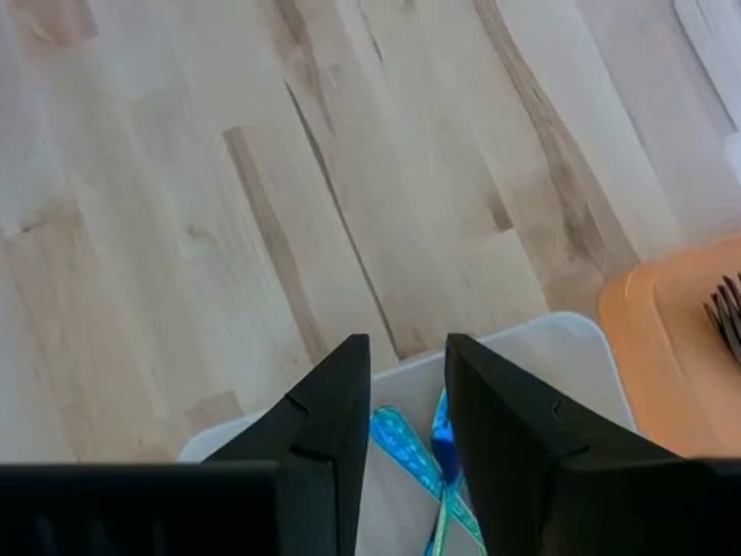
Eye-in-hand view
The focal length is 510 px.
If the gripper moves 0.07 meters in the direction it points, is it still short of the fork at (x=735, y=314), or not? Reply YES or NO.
YES.
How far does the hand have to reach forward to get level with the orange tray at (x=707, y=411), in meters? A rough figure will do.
0.13 meters.
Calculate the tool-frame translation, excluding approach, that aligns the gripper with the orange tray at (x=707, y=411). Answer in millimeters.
Right by 172 millimeters, down by 109 millimeters.
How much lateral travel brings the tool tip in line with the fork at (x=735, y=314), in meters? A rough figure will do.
Right by 0.18 meters.
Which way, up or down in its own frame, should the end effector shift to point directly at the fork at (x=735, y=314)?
Down.
